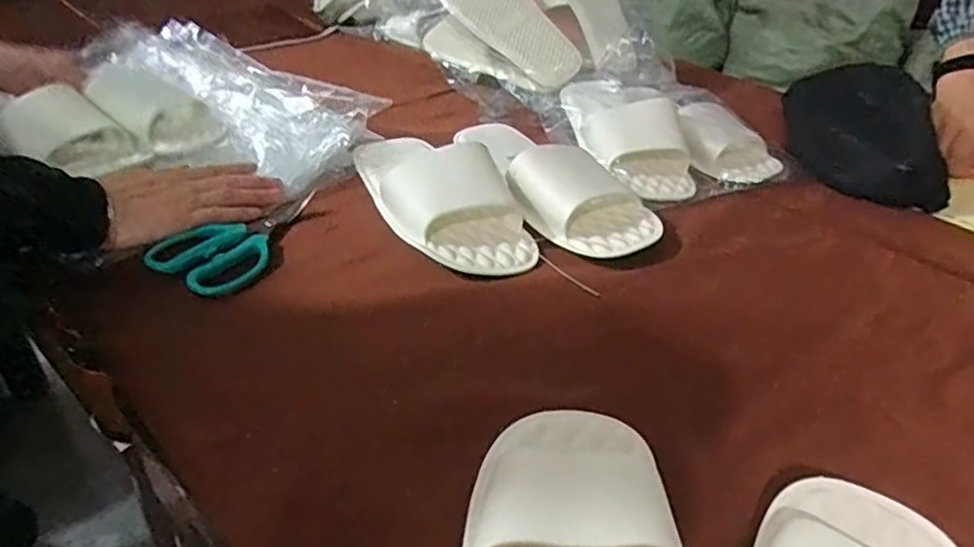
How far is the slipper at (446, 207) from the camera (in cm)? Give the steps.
Edges: (355, 151), (536, 264)
True size parallel to the image plane ~ 19.5 cm
Apparent size = sqrt((536 - 355)**2 + (264 - 151)**2) = 213 px
Focal length ~ 660 px
Depth = focal length * true size / apparent size = 660 * 19.5 / 213 = 60.4 cm
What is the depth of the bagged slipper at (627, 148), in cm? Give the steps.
Edges: (564, 87), (695, 194)
True size parallel to the image plane ~ 18.9 cm
Apparent size = sqrt((695 - 564)**2 + (194 - 87)**2) = 169 px
Depth = focal length * true size / apparent size = 660 * 18.9 / 169 = 73.8 cm
